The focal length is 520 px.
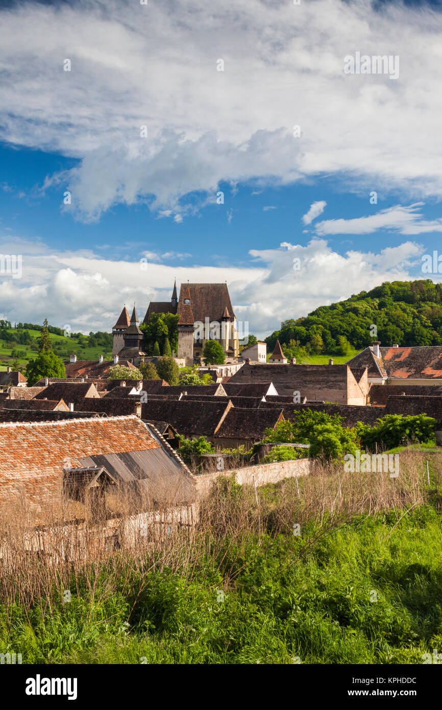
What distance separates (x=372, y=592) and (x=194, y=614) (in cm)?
359

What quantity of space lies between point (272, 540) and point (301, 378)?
1634 inches

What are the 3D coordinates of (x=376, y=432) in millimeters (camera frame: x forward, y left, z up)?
(29609, -8915, -4421)

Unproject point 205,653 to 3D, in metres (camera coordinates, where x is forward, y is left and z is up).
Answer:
(8.20, 0.25, -4.72)

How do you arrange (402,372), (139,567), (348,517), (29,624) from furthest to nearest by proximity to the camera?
(402,372) → (348,517) → (139,567) → (29,624)

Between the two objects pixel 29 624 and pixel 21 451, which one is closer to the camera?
pixel 29 624

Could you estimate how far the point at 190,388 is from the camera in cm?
5147

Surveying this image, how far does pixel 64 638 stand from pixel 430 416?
28440 millimetres

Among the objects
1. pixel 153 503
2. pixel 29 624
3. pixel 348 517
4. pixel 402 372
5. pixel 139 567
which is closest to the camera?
pixel 29 624

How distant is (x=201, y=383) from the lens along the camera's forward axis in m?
70.4

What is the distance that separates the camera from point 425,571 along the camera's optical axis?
11.9 metres

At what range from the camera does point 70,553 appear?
9.49 m

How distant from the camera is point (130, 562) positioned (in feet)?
32.6

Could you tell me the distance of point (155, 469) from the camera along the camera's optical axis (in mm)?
17516

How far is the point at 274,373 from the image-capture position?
5544cm

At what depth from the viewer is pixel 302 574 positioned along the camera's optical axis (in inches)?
432

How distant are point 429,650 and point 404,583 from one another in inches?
112

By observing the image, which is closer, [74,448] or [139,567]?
[139,567]

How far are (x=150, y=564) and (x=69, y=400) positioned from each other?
37.5 metres

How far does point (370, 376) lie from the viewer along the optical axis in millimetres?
63312

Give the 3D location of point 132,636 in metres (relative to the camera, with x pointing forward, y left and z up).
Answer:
(8.55, 1.46, -4.65)

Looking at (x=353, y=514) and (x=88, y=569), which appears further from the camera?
(x=353, y=514)
